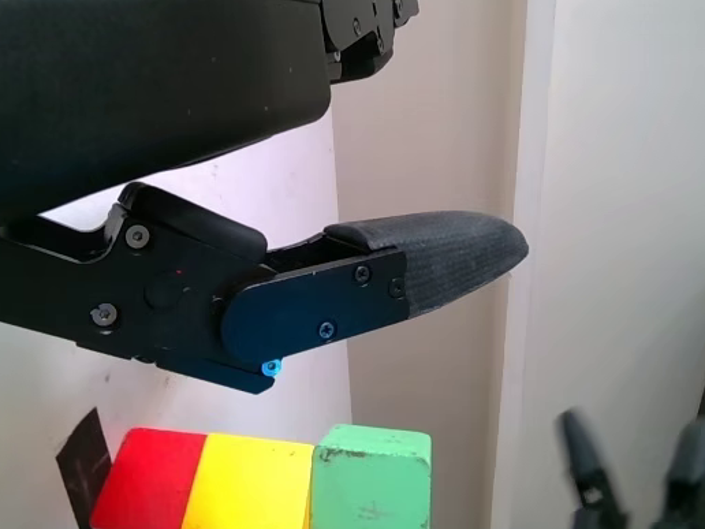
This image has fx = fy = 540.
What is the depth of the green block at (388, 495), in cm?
21.8
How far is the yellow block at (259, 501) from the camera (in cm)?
23.1
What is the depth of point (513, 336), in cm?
87.3
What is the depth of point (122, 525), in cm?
22.5
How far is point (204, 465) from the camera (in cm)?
23.3
